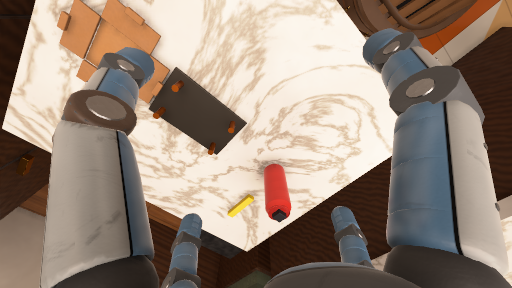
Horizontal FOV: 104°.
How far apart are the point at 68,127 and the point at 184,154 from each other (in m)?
0.565

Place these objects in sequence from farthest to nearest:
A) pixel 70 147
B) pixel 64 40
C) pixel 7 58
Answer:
pixel 7 58, pixel 64 40, pixel 70 147

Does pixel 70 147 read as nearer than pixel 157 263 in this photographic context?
Yes

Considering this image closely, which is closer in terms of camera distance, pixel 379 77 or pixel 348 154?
pixel 379 77

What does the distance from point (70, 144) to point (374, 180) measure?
1.418 m

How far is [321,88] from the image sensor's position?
504 millimetres

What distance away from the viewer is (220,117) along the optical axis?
21.09 inches

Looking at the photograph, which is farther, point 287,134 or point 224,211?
point 224,211

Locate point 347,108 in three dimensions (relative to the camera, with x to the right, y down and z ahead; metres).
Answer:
(0.242, -0.094, 0.531)

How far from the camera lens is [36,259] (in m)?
1.833

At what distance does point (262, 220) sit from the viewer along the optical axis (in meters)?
0.765

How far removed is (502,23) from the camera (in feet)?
3.824

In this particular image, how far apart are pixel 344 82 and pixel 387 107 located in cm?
14.4

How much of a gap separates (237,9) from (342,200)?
126.4 cm

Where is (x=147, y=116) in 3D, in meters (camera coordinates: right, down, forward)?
(-0.293, -0.074, 0.543)

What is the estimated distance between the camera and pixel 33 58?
467mm

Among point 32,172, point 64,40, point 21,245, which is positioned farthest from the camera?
point 21,245

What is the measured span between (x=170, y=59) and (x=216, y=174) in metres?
0.353

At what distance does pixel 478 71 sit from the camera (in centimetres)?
112.7

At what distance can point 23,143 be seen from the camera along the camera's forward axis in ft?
2.917

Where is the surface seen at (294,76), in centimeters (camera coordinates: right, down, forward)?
(9.3, -16.4, 48.9)

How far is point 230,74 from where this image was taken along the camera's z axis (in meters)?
0.486

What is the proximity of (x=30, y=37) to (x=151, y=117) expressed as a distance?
288 mm
